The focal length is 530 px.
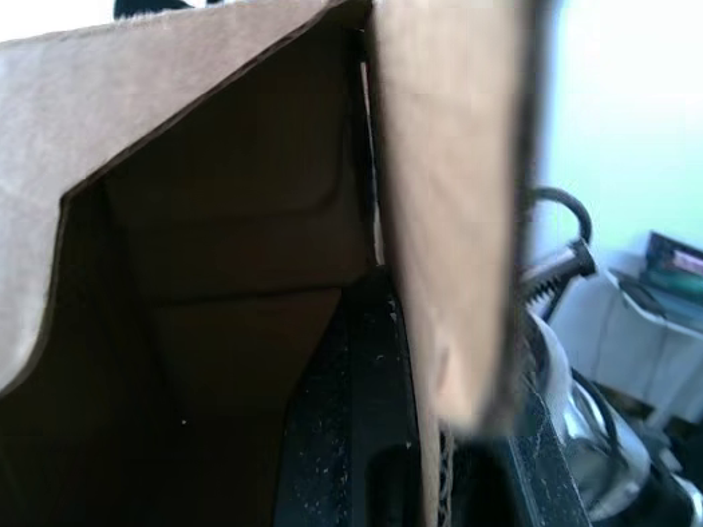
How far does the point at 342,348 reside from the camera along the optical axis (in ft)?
0.23

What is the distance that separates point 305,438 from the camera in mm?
62

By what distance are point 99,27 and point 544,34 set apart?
1.81 inches

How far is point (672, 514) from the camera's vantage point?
11.22 inches

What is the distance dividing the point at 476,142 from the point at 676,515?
317 mm

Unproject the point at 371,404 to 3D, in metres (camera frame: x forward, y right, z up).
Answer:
(0.064, 0.002, -0.017)

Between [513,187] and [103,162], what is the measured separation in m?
0.04

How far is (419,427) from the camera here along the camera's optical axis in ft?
0.21

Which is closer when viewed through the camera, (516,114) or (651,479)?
(516,114)

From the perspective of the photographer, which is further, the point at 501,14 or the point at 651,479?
the point at 651,479

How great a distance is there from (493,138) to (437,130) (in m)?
0.01

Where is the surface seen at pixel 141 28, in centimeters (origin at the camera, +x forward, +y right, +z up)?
(5.4, -2.2, 2.5)

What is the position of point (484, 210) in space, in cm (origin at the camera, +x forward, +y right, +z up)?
(5.3, 1.3, 0.5)

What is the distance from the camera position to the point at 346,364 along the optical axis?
0.223 ft

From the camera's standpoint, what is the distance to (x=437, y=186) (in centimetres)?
6.4

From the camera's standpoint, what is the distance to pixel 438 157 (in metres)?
0.06

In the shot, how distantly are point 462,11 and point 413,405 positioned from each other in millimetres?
46

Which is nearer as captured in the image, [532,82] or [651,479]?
[532,82]

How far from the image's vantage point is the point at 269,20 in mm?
56

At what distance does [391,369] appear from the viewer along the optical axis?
0.220 ft

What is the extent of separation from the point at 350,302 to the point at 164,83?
0.04 m
